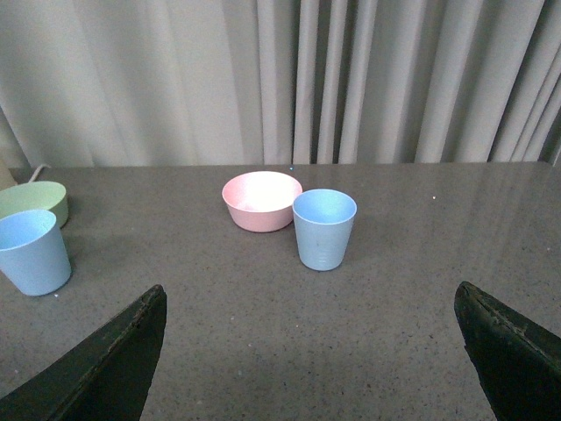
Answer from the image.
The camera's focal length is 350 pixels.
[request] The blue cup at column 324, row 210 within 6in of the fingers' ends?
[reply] No.
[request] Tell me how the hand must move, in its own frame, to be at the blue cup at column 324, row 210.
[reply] Right by 1.9in, down by 6.1in, forward by 12.8in.
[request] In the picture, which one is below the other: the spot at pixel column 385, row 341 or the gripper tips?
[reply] The spot at pixel column 385, row 341.
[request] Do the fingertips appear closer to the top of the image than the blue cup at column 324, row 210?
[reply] No.
